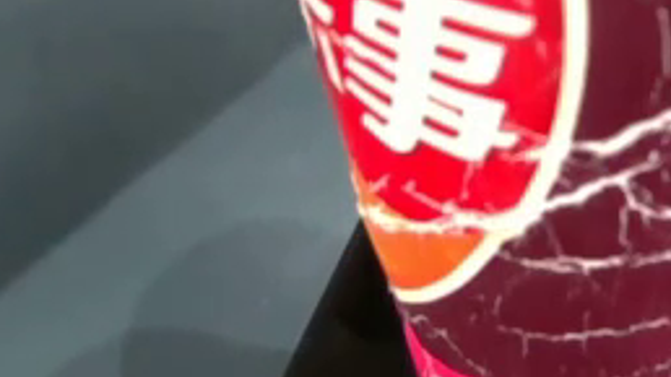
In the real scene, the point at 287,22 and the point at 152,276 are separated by 12.9 cm, point to point.
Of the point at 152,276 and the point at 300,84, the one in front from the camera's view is the point at 152,276.
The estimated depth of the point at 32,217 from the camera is 29.1 cm.
